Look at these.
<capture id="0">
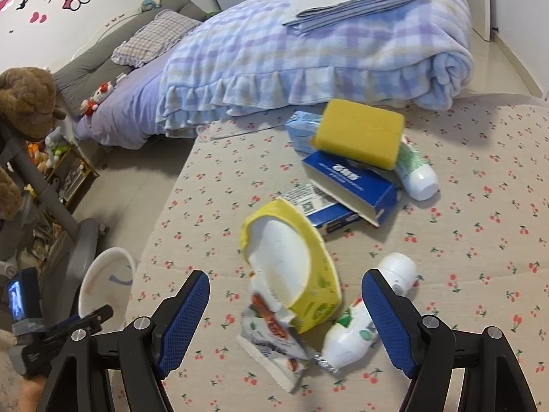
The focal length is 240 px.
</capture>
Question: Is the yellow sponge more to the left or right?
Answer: right

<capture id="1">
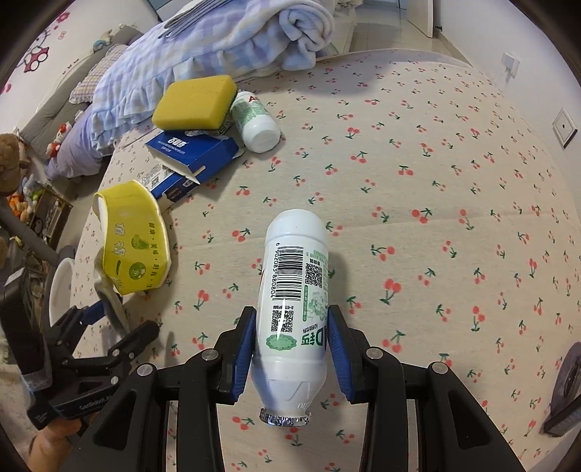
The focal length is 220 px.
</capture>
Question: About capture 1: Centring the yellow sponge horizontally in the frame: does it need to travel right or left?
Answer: right

